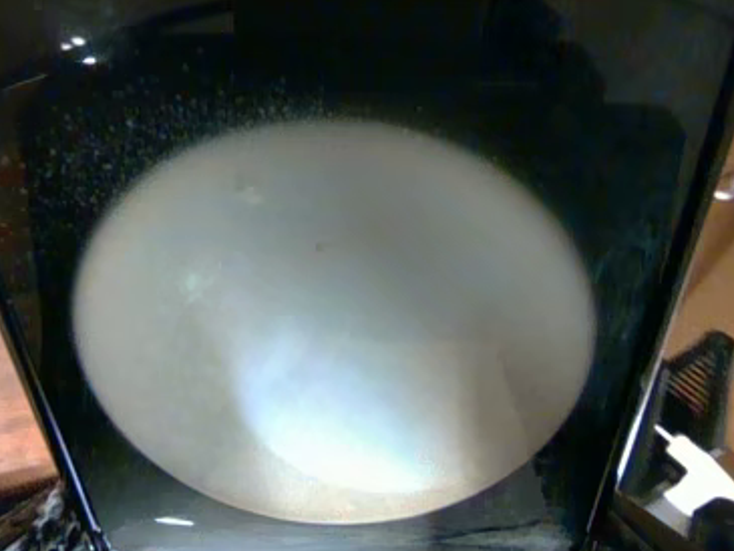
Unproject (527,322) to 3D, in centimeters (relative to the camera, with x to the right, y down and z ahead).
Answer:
(1.9, 0.6, 7.6)

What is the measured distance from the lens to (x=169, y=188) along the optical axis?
68 mm

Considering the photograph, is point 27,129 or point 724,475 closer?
point 27,129

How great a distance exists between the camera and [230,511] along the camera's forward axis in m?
0.090

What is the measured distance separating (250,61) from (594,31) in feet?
0.106

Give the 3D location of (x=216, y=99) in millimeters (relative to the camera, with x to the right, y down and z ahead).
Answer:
(-15, -17, 64)

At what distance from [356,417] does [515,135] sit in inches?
1.55

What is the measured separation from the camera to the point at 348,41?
0.203 ft

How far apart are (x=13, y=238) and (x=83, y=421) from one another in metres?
0.026

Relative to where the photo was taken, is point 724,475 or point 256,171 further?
point 724,475

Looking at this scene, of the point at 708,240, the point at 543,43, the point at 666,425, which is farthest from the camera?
the point at 708,240

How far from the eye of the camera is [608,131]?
66 mm

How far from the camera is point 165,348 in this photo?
0.253 ft

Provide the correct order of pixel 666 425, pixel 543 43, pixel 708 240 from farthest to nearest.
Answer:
pixel 708 240 > pixel 666 425 > pixel 543 43

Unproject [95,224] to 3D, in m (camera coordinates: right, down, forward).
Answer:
(-0.029, -0.005, 0.070)

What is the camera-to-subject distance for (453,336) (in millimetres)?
77

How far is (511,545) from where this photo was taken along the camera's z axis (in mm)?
94

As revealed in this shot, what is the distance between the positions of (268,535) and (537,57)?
0.072 metres

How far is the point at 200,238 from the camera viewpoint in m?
0.071

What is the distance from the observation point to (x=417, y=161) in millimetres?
67

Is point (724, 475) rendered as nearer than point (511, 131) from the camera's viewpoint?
No

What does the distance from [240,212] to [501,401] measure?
0.130 feet

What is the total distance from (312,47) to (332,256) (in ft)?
0.072
